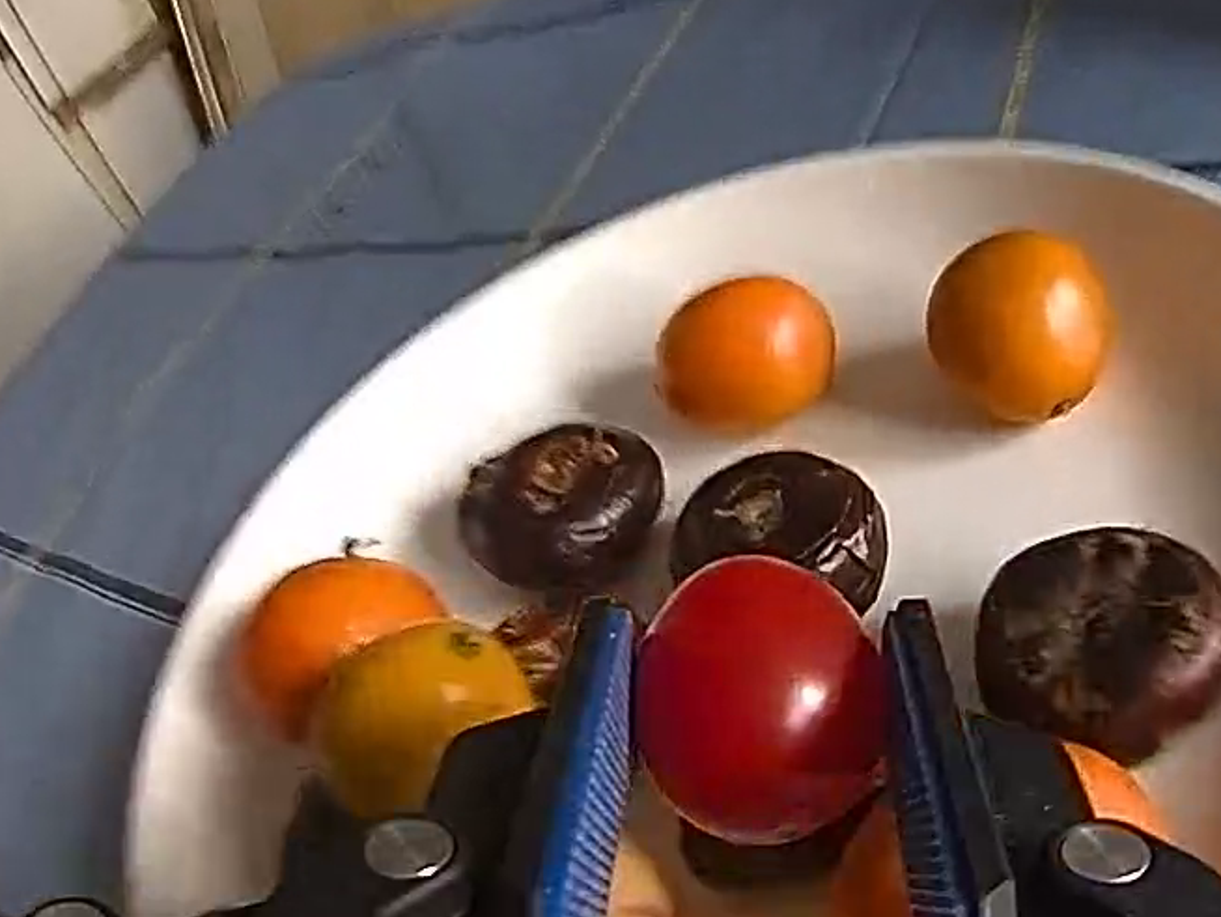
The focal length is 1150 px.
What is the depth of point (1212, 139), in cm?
29.3
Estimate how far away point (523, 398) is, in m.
0.283
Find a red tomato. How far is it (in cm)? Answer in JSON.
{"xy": [764, 699], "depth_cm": 11.4}
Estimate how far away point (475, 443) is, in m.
0.279
